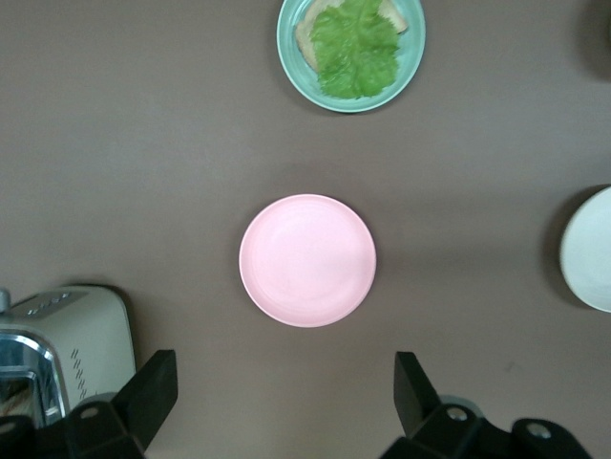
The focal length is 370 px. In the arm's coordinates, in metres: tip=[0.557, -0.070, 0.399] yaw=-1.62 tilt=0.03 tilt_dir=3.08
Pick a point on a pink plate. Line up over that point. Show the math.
Pink plate: at (307, 260)
Where the gripper would land: (301, 243)
Gap right in the picture ≈ 0.008 m
Gap up in the picture ≈ -0.027 m
Picture right, in the arm's axes = (cos(yaw), sin(yaw)) = (cos(-1.62), sin(-1.62)) = (-0.049, -0.999)
Picture up, in the arm's axes = (-sin(yaw), cos(yaw)) = (0.999, -0.049)
Move = gap right × picture right + gap up × picture up = 0.008 × (-0.049, -0.999) + (-0.027) × (0.999, -0.049) = (-0.027, -0.007) m
New position = tip + move = (0.557, -0.070) + (-0.027, -0.007) = (0.530, -0.077) m
Distance to move = √((-0.027)² + (-0.007)²) = 0.028 m
Lined up before the move (within 0.02 m)? 0.028 ≥ 0.02, so no
